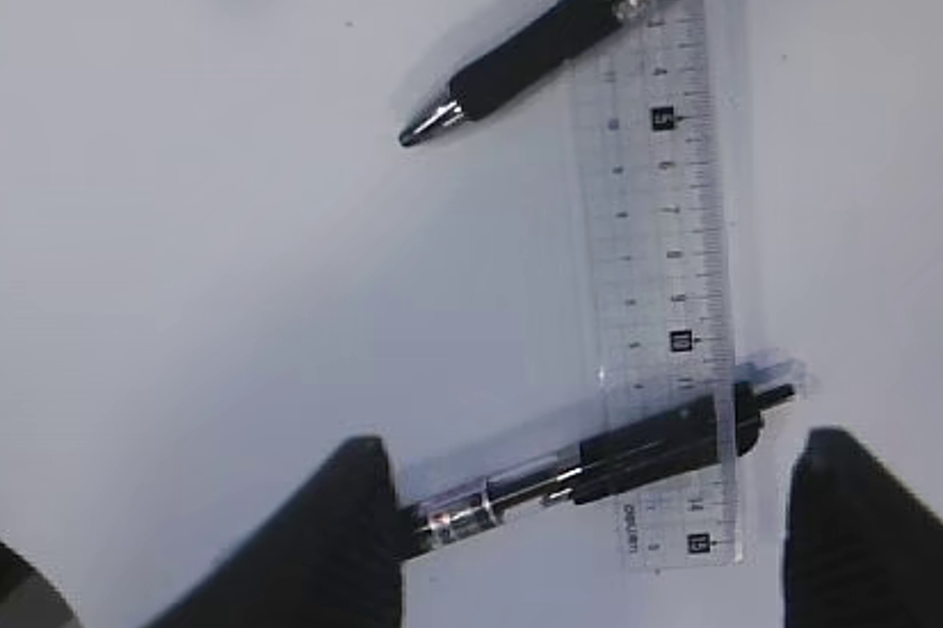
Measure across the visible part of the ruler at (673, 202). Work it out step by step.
Actual size ≈ 3.0 cm
Opposite edges: (583, 209), (722, 199)
Size in pixels = √((722 - 583)² + (209 - 199)²) = 139 px
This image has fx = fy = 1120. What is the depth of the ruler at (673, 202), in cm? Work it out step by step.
Distance from the camera = focal length · actual size / size in pixels = 1120 · 3.0 / 139 = 24.2 cm
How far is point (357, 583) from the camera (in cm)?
9.9
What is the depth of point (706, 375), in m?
0.251
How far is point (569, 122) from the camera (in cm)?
24.8
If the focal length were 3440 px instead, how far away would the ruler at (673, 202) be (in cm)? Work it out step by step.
Distance from the camera = focal length · actual size / size in pixels = 3440 · 3.0 / 139 = 74.2 cm
